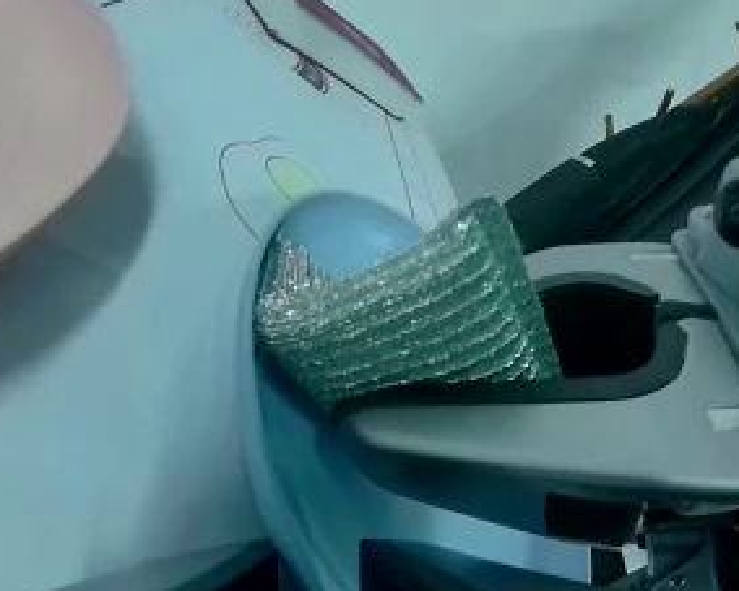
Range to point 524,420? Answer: 7.4 centimetres
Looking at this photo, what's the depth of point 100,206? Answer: 12.1 centimetres
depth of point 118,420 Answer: 8.8 centimetres
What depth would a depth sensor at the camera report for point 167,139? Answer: 17.0 centimetres
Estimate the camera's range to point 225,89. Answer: 24.2 centimetres
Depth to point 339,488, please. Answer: 12.7 centimetres
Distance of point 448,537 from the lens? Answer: 14.7 centimetres
